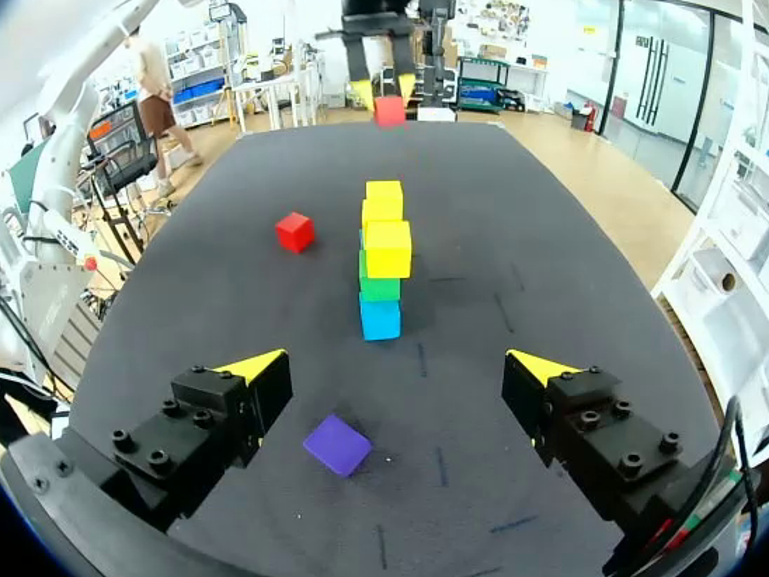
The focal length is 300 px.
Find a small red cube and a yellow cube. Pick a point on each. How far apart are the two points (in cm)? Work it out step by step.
Small red cube: at (293, 229), depth ≈ 30.5 cm
Yellow cube: at (388, 239), depth ≈ 20.1 cm
Difference in the image plane ≈ 11.1 cm
Depth difference = 30.5 − 20.1 = 10.4 cm
Total distance = √(difference in the image plane² + depth difference²) = √(11.1² + 10.4²) = 15.2 cm
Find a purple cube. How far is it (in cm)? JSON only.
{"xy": [334, 442], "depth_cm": 14.9}
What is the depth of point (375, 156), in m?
0.521
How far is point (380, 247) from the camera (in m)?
0.195
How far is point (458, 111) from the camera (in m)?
3.563
